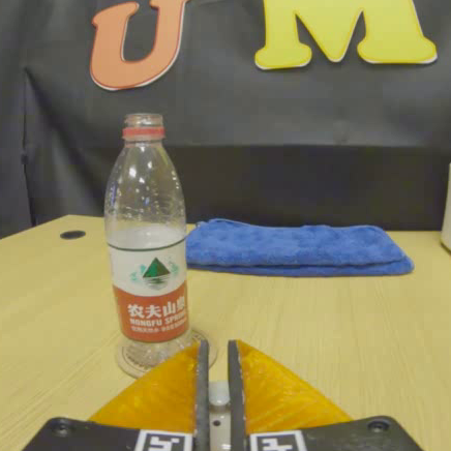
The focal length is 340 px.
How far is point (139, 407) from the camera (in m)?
0.09
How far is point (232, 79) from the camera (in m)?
0.67
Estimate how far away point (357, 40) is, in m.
0.52
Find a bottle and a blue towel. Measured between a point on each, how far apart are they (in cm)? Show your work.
Bottle: pixel (146, 201), depth ≈ 22.1 cm
Blue towel: pixel (229, 247), depth ≈ 52.3 cm
Gap across the image ≈ 9.3 cm
Depth gap = 52.3 - 22.1 = 30.2 cm
Total distance = √(gap across the image² + depth gap²) = √(9.3² + 30.2²) = 31.6 cm
